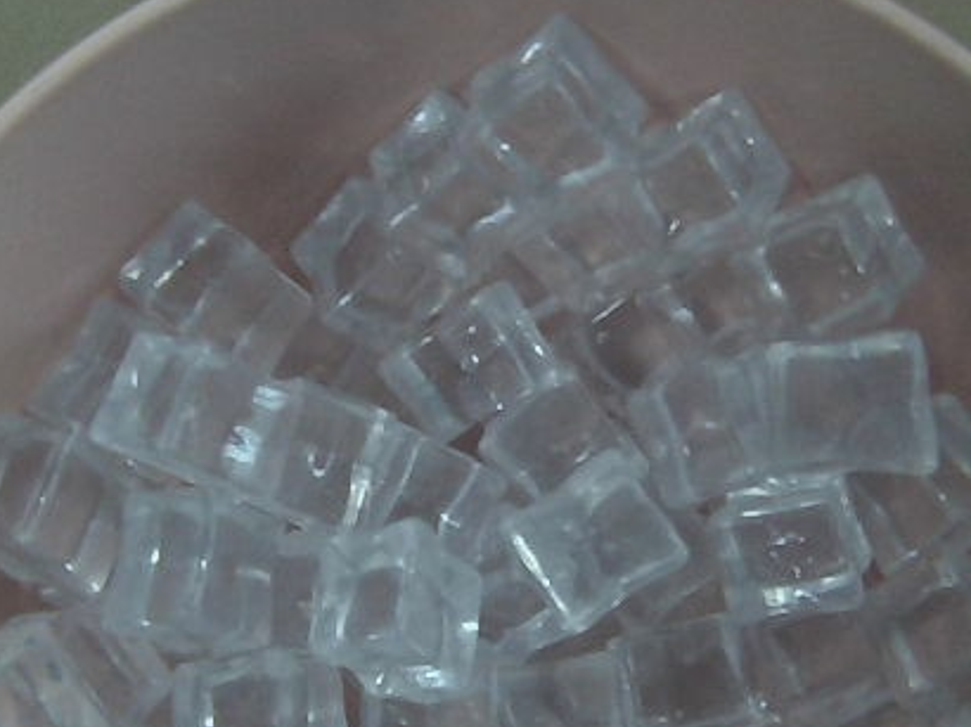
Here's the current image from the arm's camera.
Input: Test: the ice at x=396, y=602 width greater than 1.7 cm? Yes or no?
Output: Yes
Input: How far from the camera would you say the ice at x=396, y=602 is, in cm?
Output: 18.7
